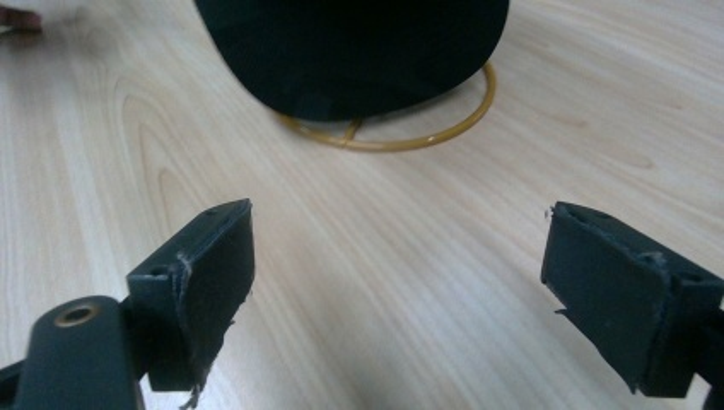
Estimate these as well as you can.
**Question:** Of pixel (420,265) and pixel (533,24), which one is farther from the camera?
**Answer:** pixel (533,24)

**Question:** Between pixel (420,265) and pixel (490,246), how far is it? (Unit: metres)
**Answer:** Just about 0.035 metres.

**Question:** Which would the camera see as farther away: pixel (402,269) or pixel (612,263)?
**Answer:** I think pixel (402,269).

**Question:** Taking pixel (490,246) as the reference, how far behind it is pixel (649,108) in depth? (Unit: metres)
**Answer:** The gap is 0.061 metres.

**Question:** what is distance of pixel (103,111) to the camera
(Unit: metres)
**Answer:** Estimated at 0.247 metres.

**Question:** I'm wondering how far pixel (649,108) is from pixel (402,269). (Unit: metres)
**Answer:** It comes to 0.200 metres.

